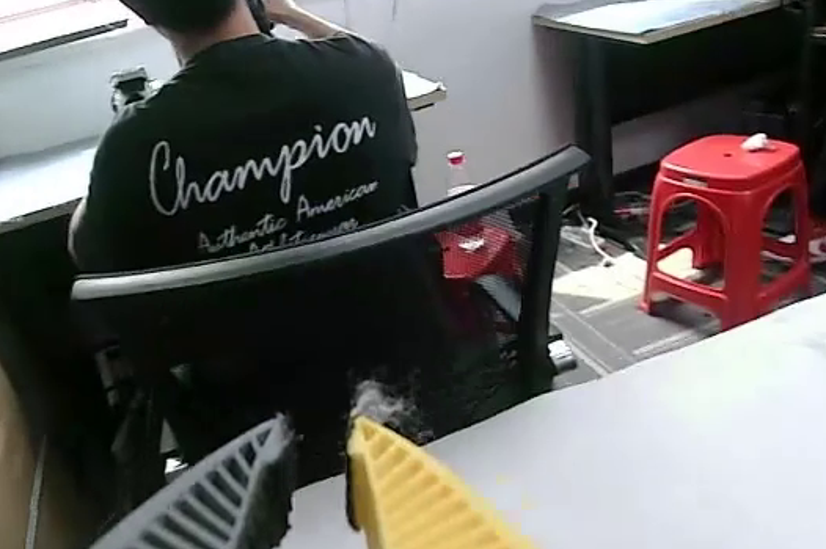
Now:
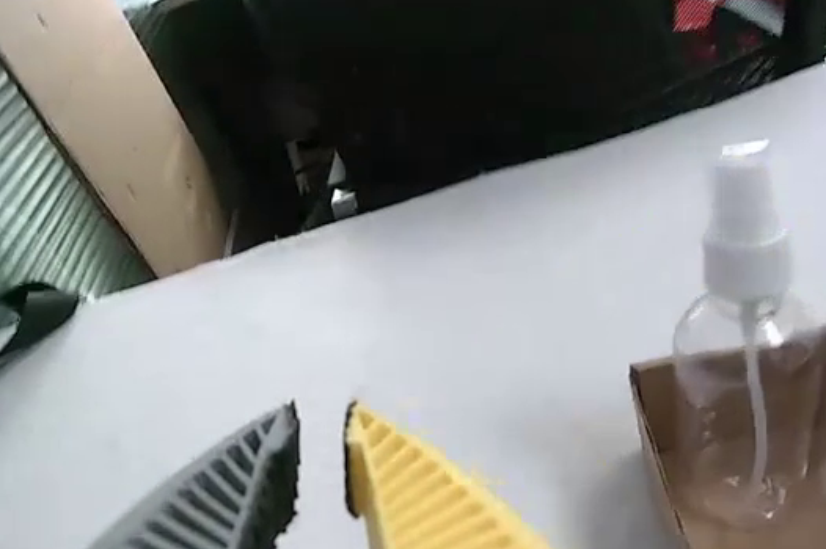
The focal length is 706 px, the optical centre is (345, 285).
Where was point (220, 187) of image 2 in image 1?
[26, 409]
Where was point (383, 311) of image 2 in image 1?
out of view
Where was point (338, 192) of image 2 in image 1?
[171, 460]
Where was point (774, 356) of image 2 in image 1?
out of view
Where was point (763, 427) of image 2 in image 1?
out of view
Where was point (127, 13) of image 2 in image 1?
out of view
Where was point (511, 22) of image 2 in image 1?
[318, 342]
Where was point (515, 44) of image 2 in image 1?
[322, 356]
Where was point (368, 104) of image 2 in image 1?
[202, 400]
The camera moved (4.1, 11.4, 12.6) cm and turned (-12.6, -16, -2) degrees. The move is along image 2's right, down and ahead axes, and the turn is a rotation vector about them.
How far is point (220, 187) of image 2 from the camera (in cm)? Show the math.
Same point in image 1: (26, 409)
Lens distortion: small
Corrected for the turn = (26, 409) rotated by (12.6, 16, 2) degrees = (244, 241)
Disparity in y = 241 - 187 = 54 px
Pixels from centre = 241 - 285 = -44 px
Depth = (focal length * move down - pixels from centre * move ahead) / disparity = (706 * 11.4 - (-44) * 12.6) / 54 = (8048.4 - (-554.4)) / 54 = 8602.8 / 54 = 159.3 cm
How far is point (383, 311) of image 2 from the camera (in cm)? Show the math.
Same point in image 1: out of view, so can't triangulate
Estimated depth ≈ 43.1 cm
